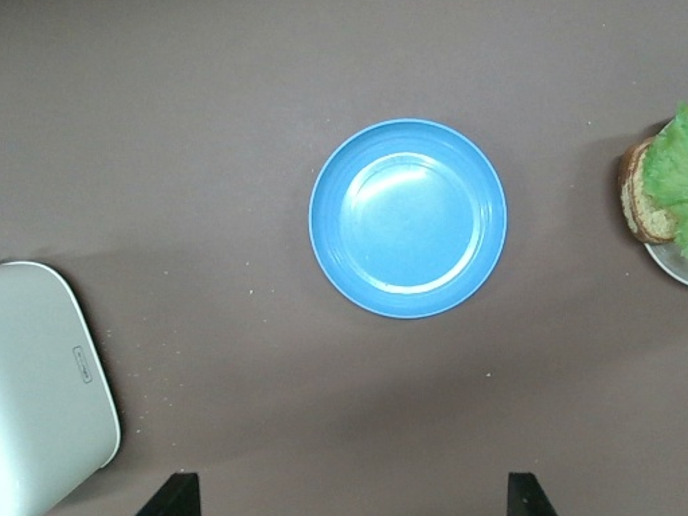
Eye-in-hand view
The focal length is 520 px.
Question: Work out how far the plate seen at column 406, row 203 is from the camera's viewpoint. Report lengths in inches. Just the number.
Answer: 21.0

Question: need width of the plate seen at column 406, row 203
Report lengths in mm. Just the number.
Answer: 197

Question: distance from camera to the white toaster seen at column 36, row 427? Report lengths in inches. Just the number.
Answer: 16.9

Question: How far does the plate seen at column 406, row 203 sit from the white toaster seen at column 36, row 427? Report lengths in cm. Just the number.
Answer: 38.5

